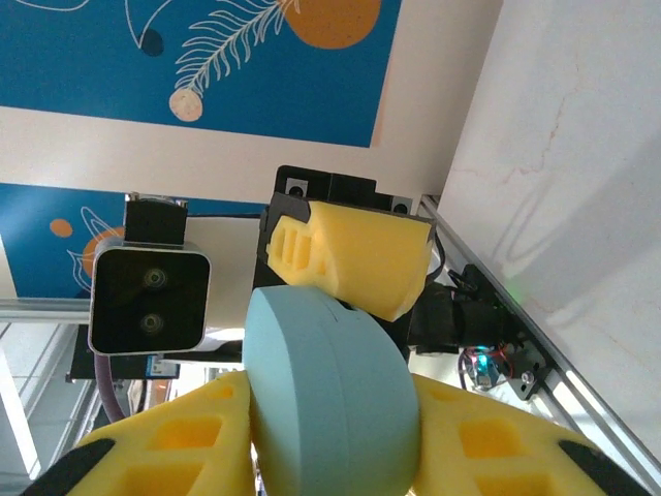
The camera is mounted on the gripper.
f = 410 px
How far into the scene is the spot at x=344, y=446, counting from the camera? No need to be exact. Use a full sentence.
From the viewpoint of this photo, the spot at x=344, y=446 is 7 cm away.
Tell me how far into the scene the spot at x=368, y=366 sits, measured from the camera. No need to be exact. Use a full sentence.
Seen from the camera, the spot at x=368, y=366 lies at a depth of 8 cm.
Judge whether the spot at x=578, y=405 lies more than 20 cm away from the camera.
yes
